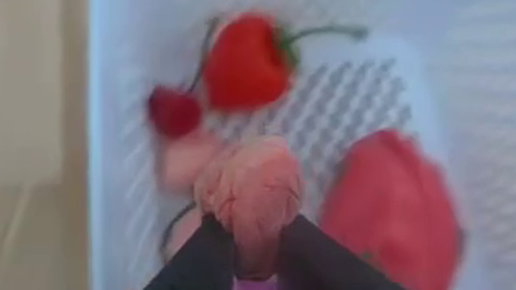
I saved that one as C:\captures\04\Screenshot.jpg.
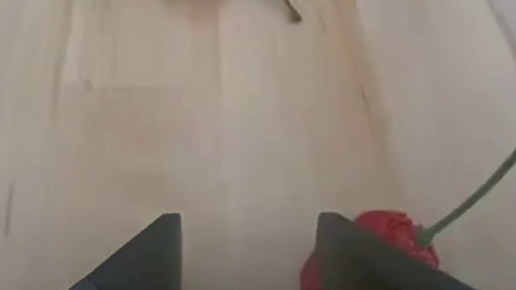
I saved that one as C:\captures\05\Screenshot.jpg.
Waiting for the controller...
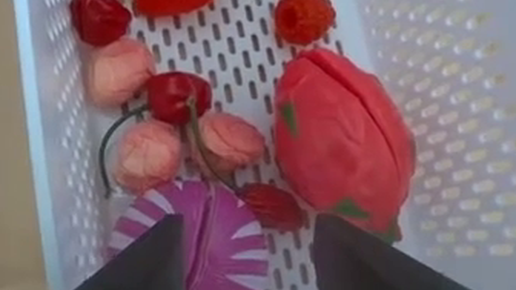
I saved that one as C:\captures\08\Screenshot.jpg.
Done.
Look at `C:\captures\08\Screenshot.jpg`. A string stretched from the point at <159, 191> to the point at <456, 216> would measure 10.2 centimetres.
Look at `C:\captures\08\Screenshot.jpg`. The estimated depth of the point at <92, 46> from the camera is 19.2 centimetres.
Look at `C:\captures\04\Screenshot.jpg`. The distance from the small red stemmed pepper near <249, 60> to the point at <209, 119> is 3.6 centimetres.
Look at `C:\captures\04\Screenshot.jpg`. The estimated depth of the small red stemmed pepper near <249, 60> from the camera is 20.4 centimetres.
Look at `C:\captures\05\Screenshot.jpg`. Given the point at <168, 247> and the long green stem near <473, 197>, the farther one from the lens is the long green stem near <473, 197>.
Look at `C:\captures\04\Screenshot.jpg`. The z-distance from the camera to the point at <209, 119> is 22.5 centimetres.
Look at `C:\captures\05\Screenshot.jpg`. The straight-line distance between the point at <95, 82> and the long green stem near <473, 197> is 10.6 centimetres.
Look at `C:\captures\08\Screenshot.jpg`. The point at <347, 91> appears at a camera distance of 17.0 centimetres.
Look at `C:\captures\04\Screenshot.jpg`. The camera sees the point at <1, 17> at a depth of 24.7 centimetres.
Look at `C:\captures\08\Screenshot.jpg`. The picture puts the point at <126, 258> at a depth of 7.9 centimetres.
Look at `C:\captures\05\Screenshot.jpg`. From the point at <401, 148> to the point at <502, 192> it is 2.7 centimetres.
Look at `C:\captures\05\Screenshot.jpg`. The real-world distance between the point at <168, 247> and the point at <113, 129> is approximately 5.6 centimetres.
